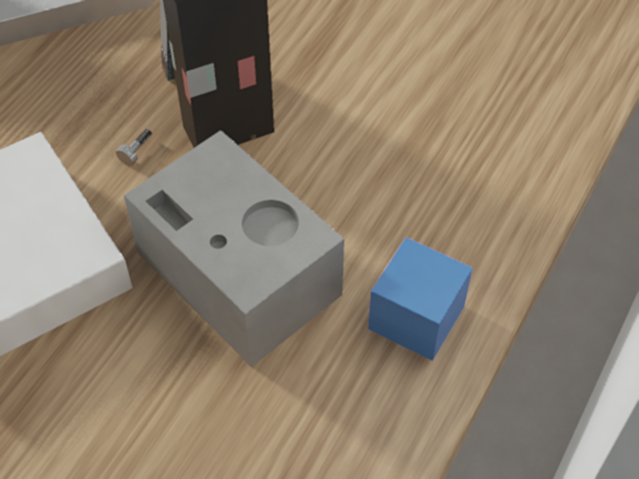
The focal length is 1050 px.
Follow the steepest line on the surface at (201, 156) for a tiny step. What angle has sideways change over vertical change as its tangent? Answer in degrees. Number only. 90
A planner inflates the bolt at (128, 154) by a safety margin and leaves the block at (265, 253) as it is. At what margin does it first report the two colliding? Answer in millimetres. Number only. 57
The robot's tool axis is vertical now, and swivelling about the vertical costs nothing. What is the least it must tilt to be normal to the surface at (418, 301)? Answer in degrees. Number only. 0
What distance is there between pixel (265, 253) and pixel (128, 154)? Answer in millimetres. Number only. 157
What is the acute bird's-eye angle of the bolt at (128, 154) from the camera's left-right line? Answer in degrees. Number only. 58
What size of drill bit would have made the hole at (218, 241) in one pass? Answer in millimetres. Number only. 10
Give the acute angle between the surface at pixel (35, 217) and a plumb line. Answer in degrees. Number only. 90
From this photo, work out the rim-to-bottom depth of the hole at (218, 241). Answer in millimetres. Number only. 7
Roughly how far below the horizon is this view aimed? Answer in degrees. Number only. 55
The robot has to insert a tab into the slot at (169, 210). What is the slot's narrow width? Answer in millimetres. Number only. 13
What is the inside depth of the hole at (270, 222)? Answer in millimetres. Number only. 7
